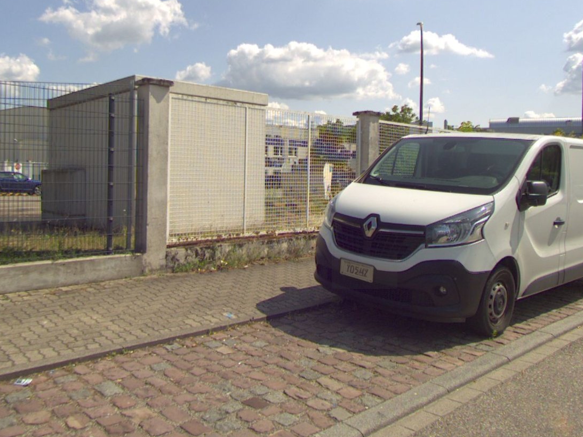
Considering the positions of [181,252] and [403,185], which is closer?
[403,185]

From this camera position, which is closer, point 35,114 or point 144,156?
point 35,114

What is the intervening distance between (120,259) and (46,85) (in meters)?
2.26

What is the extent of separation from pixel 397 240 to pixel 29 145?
3.99 metres

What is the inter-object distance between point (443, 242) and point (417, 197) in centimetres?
53

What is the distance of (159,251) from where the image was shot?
666cm

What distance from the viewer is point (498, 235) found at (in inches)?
198

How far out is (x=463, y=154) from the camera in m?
7.13

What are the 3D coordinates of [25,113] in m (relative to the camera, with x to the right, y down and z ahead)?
(-3.22, -1.21, 6.06)

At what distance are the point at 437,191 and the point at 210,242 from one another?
331 centimetres

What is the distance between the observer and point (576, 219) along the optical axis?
627 cm

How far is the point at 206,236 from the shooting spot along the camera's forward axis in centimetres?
823

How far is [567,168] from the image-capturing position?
6049 millimetres

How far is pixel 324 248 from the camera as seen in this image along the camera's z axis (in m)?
5.70

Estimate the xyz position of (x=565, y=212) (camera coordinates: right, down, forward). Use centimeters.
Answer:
(288, -8, 594)

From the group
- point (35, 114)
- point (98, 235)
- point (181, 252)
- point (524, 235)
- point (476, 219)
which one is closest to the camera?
point (476, 219)

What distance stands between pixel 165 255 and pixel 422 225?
3.34 metres

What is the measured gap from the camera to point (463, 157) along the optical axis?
715 centimetres

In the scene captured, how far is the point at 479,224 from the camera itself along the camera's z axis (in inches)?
192

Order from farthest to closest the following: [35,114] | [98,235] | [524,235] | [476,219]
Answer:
[98,235] > [35,114] > [524,235] > [476,219]

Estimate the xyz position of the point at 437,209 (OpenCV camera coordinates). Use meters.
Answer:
(1.32, -0.09, 5.03)

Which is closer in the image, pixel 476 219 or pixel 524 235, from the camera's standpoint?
pixel 476 219

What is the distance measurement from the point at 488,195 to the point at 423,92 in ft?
51.1
